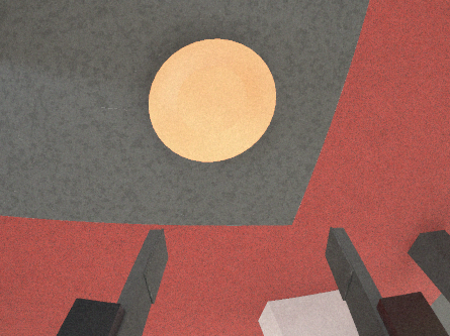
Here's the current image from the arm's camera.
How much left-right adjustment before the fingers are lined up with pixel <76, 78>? left 8.3 in
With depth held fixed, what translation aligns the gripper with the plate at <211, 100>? left 1.5 in and up 0.9 in
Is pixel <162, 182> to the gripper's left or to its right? left
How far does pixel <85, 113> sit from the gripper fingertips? ~12.8 in
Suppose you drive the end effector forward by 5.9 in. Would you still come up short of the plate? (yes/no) yes
